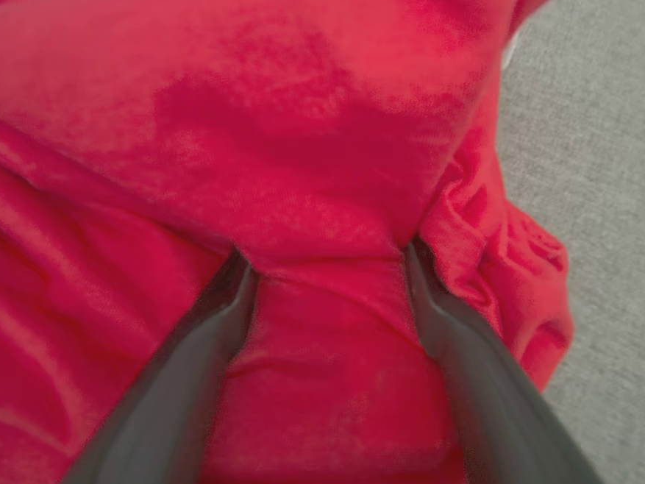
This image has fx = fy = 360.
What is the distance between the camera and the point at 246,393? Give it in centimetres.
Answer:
Approx. 9.0 centimetres
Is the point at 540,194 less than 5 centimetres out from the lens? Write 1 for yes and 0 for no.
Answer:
0
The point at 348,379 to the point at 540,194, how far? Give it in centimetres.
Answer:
Approx. 7.9 centimetres
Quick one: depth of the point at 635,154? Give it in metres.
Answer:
Approx. 0.111 metres
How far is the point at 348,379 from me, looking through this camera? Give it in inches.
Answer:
Approx. 3.6 inches
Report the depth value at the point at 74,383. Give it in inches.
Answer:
Approx. 3.3 inches
